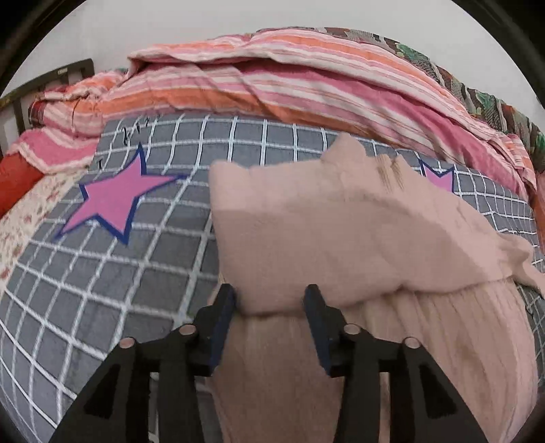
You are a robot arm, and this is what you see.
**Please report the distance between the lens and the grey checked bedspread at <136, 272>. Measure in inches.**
about 5.1 inches

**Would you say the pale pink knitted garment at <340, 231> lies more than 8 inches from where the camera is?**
no

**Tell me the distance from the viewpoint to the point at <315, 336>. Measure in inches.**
about 3.4 inches

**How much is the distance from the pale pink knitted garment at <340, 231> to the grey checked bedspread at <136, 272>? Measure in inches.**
about 6.2 inches

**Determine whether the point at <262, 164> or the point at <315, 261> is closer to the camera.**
the point at <315, 261>

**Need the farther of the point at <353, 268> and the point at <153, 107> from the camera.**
the point at <153, 107>

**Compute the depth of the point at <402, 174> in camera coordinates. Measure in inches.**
about 9.2 inches

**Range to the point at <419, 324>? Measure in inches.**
about 4.2 inches

